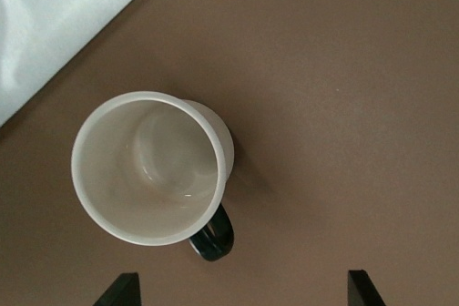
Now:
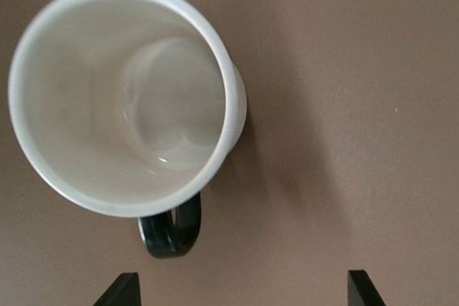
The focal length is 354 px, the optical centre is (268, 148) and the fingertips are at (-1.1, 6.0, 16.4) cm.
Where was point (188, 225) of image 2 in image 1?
[224, 231]
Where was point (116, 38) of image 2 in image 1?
[121, 128]
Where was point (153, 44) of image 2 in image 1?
[146, 118]
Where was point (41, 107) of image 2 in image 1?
[97, 193]
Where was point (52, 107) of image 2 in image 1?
[102, 190]
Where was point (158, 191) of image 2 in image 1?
[192, 218]
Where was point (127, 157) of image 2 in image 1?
[162, 203]
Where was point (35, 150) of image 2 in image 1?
[106, 221]
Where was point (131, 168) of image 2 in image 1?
[169, 209]
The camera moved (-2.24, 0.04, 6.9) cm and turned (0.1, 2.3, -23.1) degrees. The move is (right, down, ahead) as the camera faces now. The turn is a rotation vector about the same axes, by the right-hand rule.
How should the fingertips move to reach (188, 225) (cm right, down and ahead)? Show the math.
Same point in image 1: (224, 231)
Lens distortion: small
Corrected for the turn = (224, 231) rotated by (-0.1, -2.3, 23.1) degrees = (180, 205)
Disparity in y = 205 - 225 = -20 px
Pixels from centre = 205 - 148 = 57 px
Depth = (focal length · move down - pixels from centre · move ahead) / disparity = (354 · 0.04 - 57 · 6.9) / (-20) = (14.16 - 393.3) / (-20) = -379.14 / (-20) = 19.0 cm
Right of the camera = (x - centre x) · depth / focal length = (188 - 268) · 19.0 / 354 = -4.3 cm
Down from the camera = (y - centre y) · depth / focal length = (225 - 148) · 19.0 / 354 = 4.1 cm
From the fingertips = (right, down, depth) - fingertips = (-4.3, 4.1, 19.0) - (-1.1, 6.0, 16.4) = (-3.2, -1.9, 2.6) cm
Is that point where the fingertips would close? no
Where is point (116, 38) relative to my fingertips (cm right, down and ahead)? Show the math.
Same point in image 1: (121, 128)
Lens distortion: small
Corrected for the turn = (121, 128) rotated by (-0.1, -2.3, 23.1) degrees = (124, 68)
Disparity in y = 68 - 38 = 30 px
Pixels from centre = 68 - 148 = -80 px
Depth = (focal length · move down - pixels from centre · move ahead) / disparity = (354 · 0.04 - (-80) · 6.9) / 30 = (14.16 - (-552)) / 30 = 566.16 / 30 = 18.9 cm
Right of the camera = (x - centre x) · depth / focal length = (116 - 268) · 18.9 / 354 = -8.1 cm
Down from the camera = (y - centre y) · depth / focal length = (38 - 148) · 18.9 / 354 = -5.9 cm
From the fingertips = (right, down, depth) - fingertips = (-8.1, -5.9, 18.9) - (-1.1, 6.0, 16.4) = (-7.0, -11.9, 2.5) cm
Is that point where the fingertips would close? no
